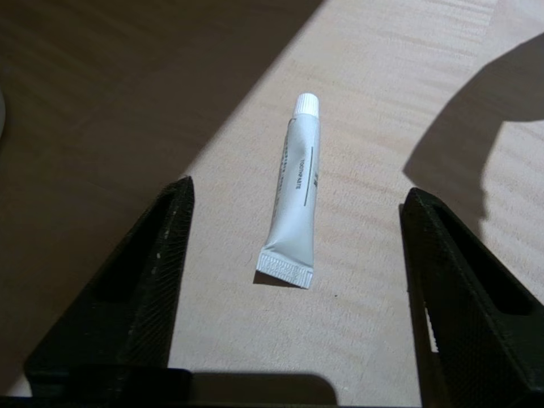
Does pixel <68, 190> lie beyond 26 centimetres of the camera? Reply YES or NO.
NO.
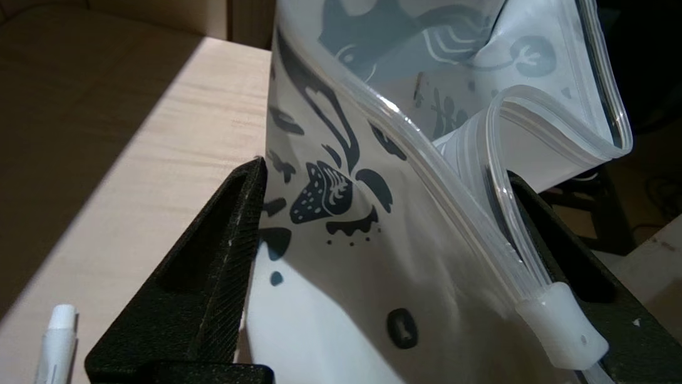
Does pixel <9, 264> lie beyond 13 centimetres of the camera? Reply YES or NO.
YES.
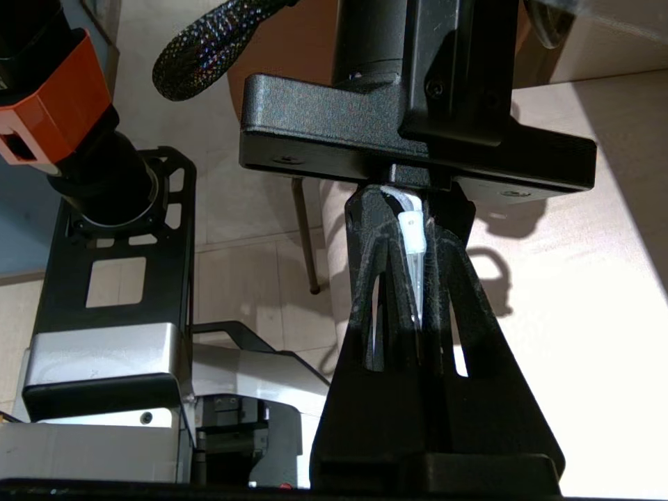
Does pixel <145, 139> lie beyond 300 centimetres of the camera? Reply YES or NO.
NO.
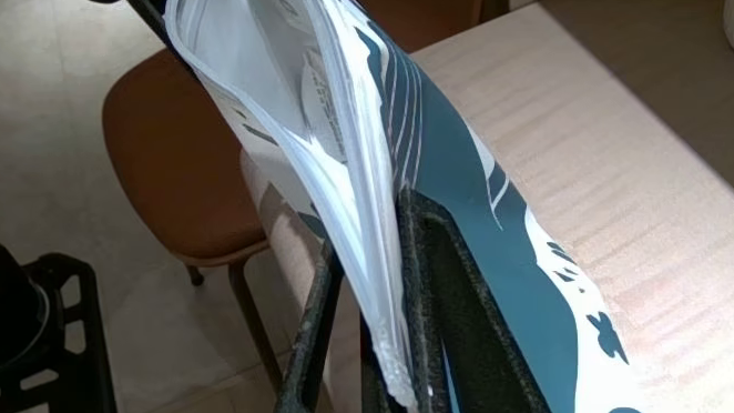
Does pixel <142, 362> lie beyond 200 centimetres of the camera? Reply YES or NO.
NO.
